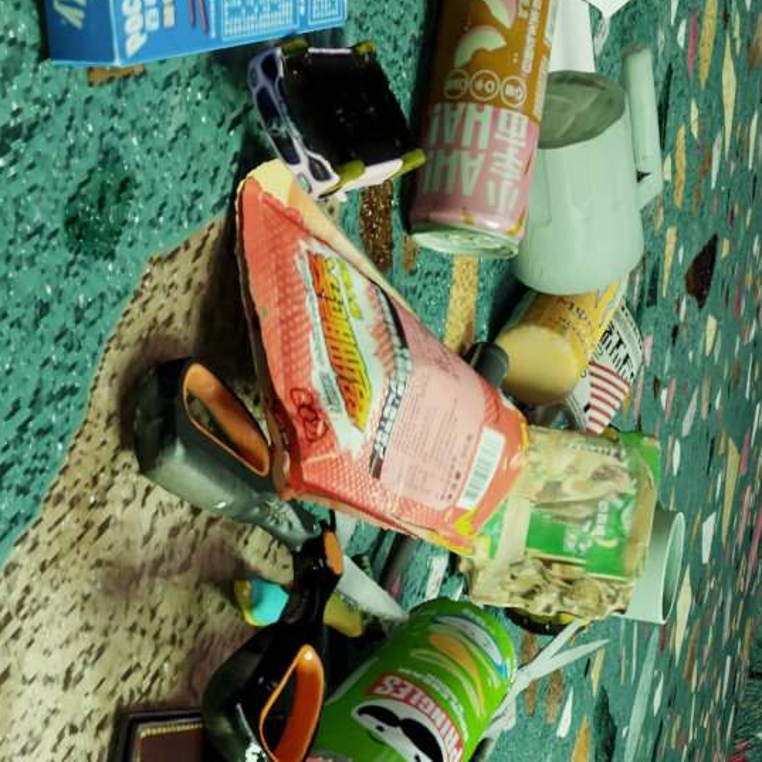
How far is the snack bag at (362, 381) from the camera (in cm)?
55.4
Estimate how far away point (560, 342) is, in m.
0.818
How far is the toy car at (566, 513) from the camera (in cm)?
90.2
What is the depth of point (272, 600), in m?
0.538
